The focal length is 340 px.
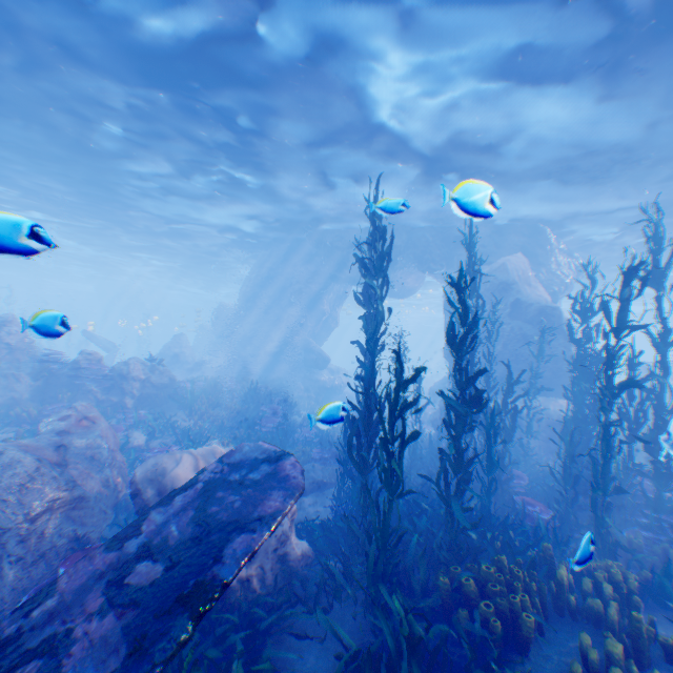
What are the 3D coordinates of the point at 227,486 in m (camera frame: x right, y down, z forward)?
(-1.58, 2.17, 4.88)

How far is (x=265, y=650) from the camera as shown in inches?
166

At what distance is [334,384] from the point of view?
26469mm

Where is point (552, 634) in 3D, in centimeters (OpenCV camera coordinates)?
(306, 422, 476)

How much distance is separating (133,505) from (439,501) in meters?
8.13

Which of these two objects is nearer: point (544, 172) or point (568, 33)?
point (568, 33)

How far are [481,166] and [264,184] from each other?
1037 cm

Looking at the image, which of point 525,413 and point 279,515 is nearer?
point 279,515

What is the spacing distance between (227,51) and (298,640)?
45.4 ft

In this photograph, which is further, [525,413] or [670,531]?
[525,413]

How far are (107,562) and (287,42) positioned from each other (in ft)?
39.8

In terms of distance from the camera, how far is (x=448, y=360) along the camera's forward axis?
63.3ft

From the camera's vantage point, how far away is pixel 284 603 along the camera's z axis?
204 inches

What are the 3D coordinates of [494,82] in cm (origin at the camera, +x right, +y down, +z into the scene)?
(469, -752, 997)

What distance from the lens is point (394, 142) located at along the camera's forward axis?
13.1 meters

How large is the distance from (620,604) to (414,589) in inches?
122

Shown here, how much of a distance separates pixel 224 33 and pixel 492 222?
1585cm

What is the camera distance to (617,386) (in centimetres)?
644

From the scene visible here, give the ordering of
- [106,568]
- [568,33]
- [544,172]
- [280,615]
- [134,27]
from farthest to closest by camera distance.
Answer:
[544,172], [134,27], [568,33], [280,615], [106,568]

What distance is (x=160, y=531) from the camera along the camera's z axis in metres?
4.30

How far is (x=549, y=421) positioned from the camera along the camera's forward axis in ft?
44.7

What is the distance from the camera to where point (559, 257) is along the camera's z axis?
19.6 meters

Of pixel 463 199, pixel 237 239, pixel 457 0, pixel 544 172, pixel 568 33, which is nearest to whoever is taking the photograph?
pixel 463 199
